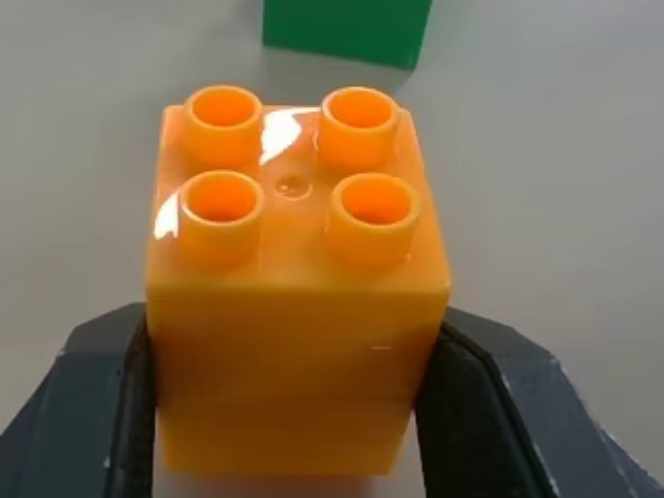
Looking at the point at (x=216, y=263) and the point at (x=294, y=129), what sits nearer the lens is the point at (x=216, y=263).
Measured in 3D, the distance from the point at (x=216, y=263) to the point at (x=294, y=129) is 0.03 m.
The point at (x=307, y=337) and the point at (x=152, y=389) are 0.02 m apart.
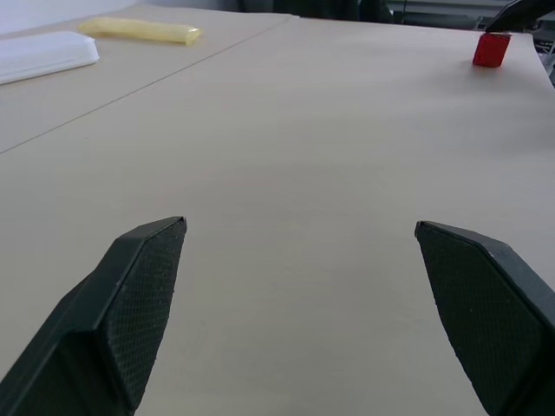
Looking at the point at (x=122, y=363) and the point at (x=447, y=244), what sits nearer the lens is the point at (x=122, y=363).
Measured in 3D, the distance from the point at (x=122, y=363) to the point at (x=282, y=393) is 0.06 m.
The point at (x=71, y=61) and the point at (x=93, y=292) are 0.44 m apart.
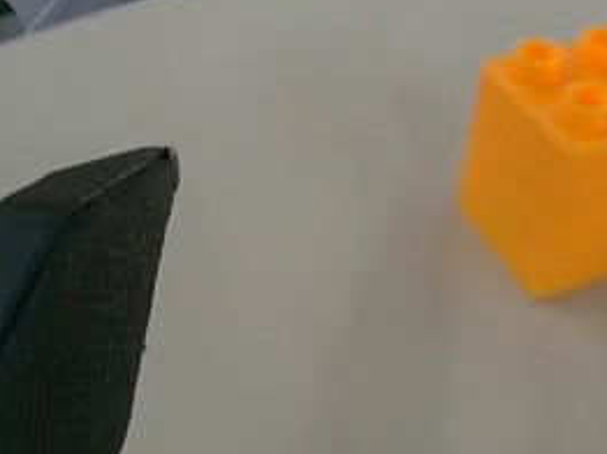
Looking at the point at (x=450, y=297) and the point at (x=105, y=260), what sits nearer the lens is the point at (x=105, y=260).
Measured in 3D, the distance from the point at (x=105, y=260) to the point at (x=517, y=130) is 0.12 m.
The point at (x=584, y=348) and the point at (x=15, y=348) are 0.14 m apart.
